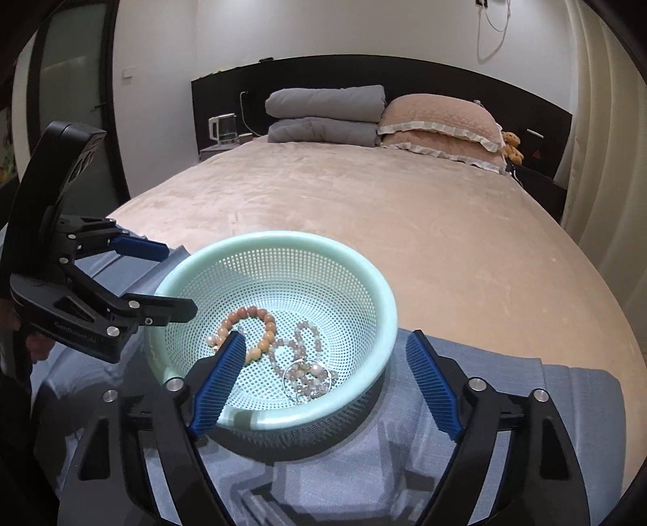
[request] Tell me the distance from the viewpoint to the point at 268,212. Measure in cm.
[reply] 47.7 cm.
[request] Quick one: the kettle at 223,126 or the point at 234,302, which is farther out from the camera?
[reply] The kettle at 223,126.
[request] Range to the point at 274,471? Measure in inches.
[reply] 5.7 in.
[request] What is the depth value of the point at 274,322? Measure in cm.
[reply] 25.7 cm.
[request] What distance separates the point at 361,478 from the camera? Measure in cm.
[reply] 14.1 cm.
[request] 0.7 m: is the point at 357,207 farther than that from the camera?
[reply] No.
